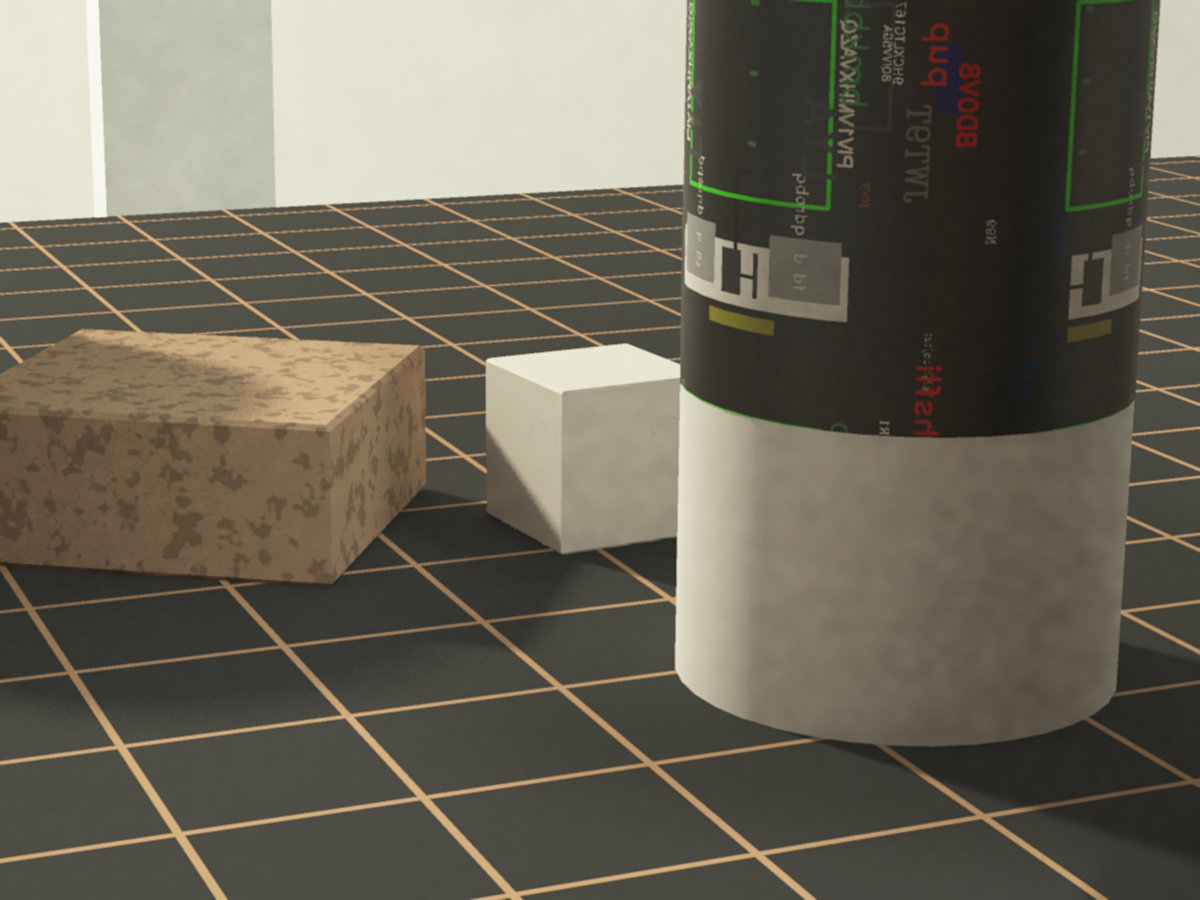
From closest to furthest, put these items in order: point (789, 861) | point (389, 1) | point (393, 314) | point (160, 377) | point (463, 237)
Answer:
1. point (789, 861)
2. point (160, 377)
3. point (393, 314)
4. point (463, 237)
5. point (389, 1)

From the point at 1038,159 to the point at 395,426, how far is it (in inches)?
5.57

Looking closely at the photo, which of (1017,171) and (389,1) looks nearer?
(1017,171)

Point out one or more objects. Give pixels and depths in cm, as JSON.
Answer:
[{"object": "box", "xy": [207, 454], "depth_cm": 38.2}]

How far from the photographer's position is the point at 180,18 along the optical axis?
1557 millimetres

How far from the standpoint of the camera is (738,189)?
12.49 inches

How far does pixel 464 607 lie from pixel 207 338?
0.086 meters

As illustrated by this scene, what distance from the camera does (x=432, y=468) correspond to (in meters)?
0.451

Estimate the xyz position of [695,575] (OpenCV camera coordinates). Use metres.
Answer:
(0.013, 0.016, 0.337)

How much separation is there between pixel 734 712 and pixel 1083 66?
93 millimetres

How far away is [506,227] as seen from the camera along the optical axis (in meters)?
0.693

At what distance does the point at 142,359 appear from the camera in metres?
0.419

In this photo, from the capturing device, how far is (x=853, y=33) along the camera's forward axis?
30.3 cm

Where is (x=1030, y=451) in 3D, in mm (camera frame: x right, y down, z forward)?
(53, 0, 316)

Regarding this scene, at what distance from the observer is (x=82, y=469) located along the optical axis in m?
0.386

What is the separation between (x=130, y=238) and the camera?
67.1cm

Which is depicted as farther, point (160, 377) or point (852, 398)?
point (160, 377)

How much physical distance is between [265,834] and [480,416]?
201 mm
